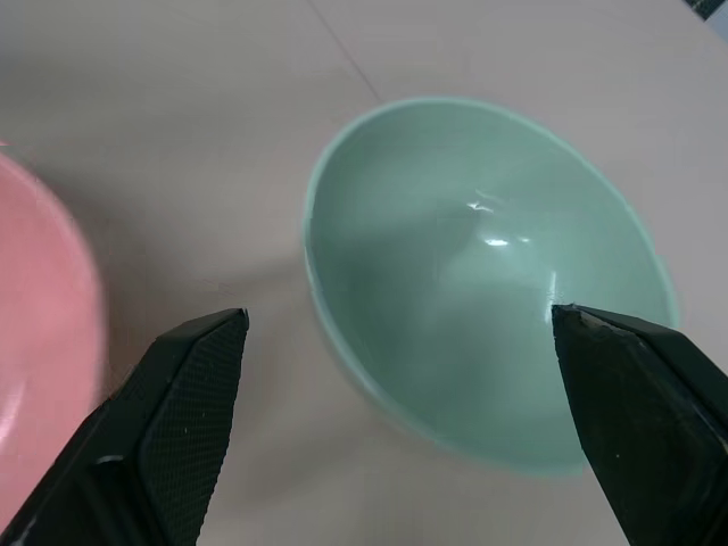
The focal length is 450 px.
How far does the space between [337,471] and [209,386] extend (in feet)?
0.249

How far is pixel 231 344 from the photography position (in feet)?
0.299

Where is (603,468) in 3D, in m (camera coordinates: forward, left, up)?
(0.078, -0.043, -0.034)

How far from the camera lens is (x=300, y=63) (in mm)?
240

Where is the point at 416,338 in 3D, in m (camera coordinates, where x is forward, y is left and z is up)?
(0.184, -0.024, -0.027)

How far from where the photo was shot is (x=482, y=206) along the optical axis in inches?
8.35

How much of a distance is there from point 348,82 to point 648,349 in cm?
21.6

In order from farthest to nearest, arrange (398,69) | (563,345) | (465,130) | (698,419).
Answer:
1. (398,69)
2. (465,130)
3. (563,345)
4. (698,419)

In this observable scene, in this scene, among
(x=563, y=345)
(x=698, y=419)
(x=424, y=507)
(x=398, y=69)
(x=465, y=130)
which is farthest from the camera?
(x=398, y=69)

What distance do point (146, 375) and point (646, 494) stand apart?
0.254ft

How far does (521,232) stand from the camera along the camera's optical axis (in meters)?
0.210

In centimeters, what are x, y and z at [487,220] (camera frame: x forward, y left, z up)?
(21.1, -6.1, 2.5)

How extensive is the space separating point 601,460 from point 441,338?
11.0 cm

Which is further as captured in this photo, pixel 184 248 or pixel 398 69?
pixel 398 69

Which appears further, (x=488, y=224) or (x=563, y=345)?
(x=488, y=224)

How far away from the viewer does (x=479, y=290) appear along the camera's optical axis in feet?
0.669

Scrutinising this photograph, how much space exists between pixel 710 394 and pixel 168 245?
0.547 ft

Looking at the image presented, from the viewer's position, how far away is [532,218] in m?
0.210

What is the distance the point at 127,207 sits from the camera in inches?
6.87

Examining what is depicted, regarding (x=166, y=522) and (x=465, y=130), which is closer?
(x=166, y=522)

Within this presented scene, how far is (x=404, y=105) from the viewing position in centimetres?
17.4

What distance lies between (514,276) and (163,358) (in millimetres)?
171

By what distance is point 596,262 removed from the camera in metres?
0.198
